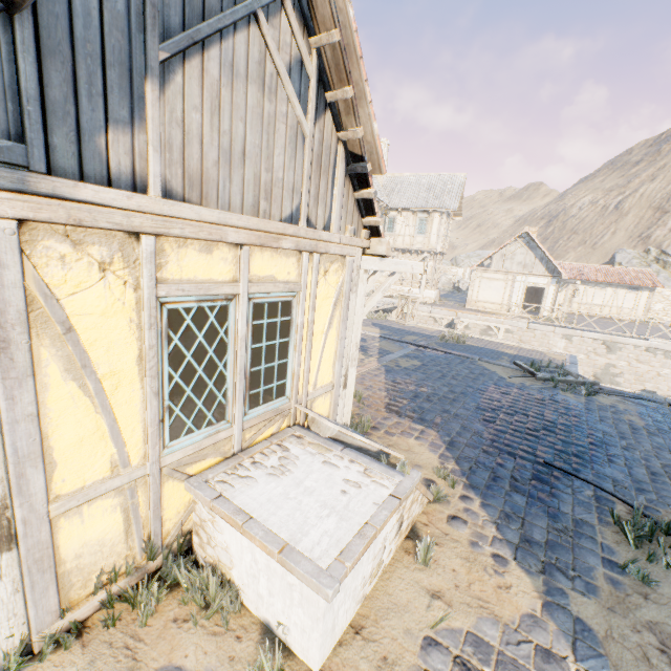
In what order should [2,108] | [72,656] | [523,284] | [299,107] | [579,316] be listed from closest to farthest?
[2,108]
[72,656]
[299,107]
[523,284]
[579,316]

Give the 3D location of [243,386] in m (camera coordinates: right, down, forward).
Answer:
(-0.92, 0.51, 3.38)

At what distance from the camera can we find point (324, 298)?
4262mm

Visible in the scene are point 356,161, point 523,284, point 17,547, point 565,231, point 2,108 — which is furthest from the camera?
point 565,231

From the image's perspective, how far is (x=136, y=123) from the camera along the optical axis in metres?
2.19

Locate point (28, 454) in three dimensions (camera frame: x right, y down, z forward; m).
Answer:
(-1.86, 0.72, 2.04)

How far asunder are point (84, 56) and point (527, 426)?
7764 millimetres

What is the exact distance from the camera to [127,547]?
2748 millimetres

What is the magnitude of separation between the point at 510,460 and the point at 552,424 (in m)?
2.21

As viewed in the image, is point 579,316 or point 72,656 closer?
point 72,656

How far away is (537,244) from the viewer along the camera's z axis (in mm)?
22734

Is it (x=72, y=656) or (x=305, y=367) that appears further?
(x=305, y=367)

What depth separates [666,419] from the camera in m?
7.62

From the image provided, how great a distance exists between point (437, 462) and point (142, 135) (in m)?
5.13

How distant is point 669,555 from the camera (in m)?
3.73

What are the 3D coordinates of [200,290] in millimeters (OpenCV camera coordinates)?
(-1111, -367, 2766)

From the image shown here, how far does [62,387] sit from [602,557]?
17.3ft

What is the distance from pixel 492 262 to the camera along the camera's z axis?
24.6 metres

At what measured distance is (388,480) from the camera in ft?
10.9

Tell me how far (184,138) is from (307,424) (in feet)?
11.2

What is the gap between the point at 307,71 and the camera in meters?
3.27

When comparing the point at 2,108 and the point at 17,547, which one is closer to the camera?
the point at 2,108

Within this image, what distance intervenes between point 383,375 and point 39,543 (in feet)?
23.6
